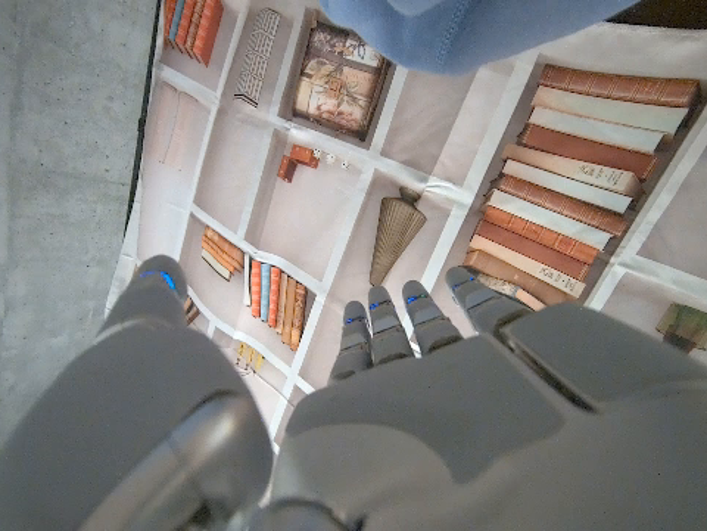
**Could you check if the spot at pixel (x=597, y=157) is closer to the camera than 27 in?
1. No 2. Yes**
2

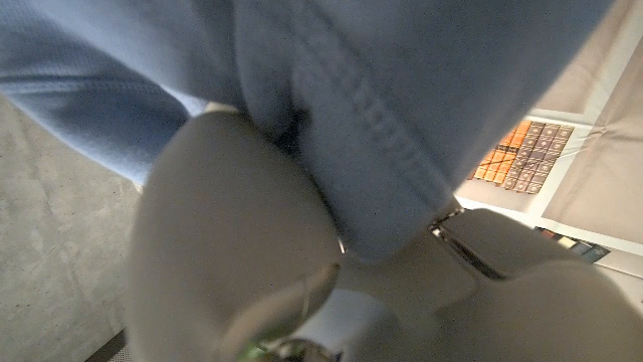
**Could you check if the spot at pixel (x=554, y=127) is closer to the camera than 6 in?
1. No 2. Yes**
1

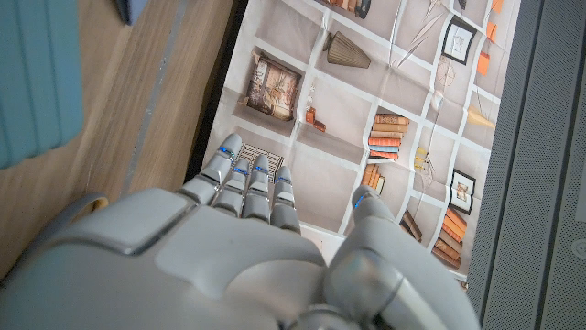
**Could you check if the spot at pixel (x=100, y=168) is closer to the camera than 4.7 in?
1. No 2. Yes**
1

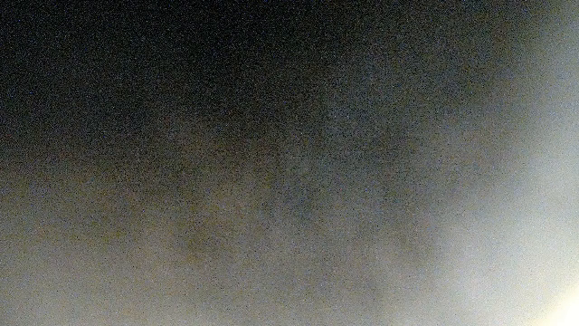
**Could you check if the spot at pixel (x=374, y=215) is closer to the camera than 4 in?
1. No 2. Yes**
2

